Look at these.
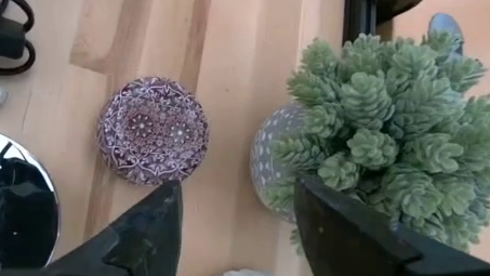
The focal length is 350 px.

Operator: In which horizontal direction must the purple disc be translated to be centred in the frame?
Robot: right
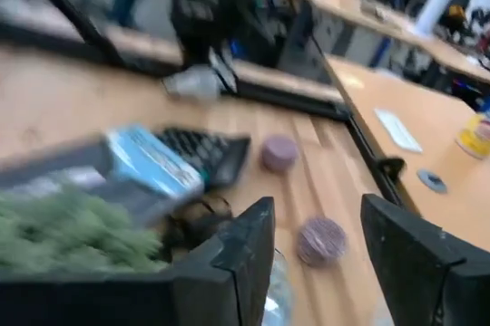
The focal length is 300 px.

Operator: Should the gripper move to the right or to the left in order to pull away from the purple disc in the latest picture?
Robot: left
